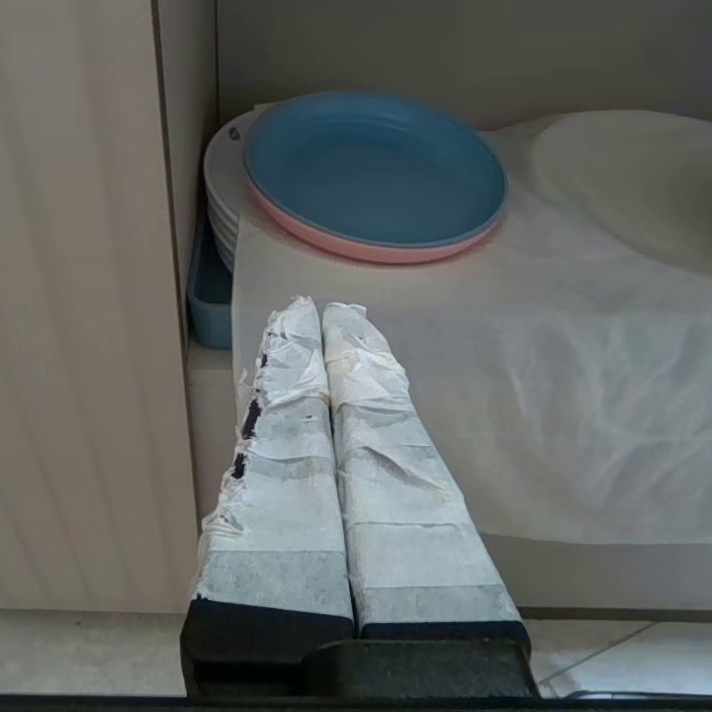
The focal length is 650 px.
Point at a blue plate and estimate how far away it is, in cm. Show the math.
Location: (368, 164)
Edges: (248, 136), (502, 202)
Span in pixels = √((502 − 248)² + (202 − 136)²) = 262 px
Physical span ≈ 18.9 cm
Distance = focal length × physical span / span in pixels = 650 × 18.9 / 262 = 46.9 cm
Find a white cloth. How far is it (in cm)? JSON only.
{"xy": [658, 401], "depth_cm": 45.0}
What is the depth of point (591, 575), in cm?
61.8
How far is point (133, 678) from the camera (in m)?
0.647
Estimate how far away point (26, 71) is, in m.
0.280
